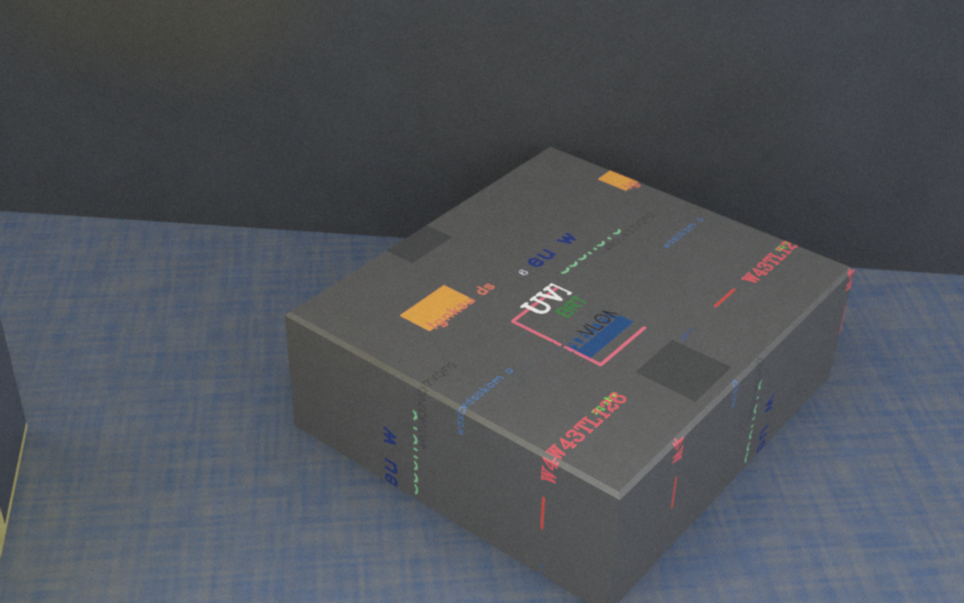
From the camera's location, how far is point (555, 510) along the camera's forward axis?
0.224m

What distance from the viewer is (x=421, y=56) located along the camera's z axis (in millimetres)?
295

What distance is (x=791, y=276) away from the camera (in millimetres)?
262

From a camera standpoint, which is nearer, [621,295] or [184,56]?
[621,295]

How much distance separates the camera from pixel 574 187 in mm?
288

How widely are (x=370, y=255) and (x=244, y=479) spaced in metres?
0.080

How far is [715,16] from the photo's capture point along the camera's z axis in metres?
0.283

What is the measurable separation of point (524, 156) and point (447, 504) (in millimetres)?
98

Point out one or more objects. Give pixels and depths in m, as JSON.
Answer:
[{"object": "box", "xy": [568, 365], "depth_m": 0.238}]

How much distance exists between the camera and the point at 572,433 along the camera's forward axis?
0.732ft

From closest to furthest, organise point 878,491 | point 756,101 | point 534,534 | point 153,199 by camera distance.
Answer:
point 534,534
point 878,491
point 756,101
point 153,199

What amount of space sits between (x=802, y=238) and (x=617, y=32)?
2.75 inches

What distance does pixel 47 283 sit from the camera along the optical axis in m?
0.306

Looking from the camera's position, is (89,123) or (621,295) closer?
(621,295)

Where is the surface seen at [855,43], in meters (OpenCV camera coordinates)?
(0.081, -0.056, 0.283)

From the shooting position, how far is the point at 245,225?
326 mm

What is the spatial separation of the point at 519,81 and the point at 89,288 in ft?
0.365

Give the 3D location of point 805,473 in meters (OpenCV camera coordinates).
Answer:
(0.064, 0.034, 0.259)
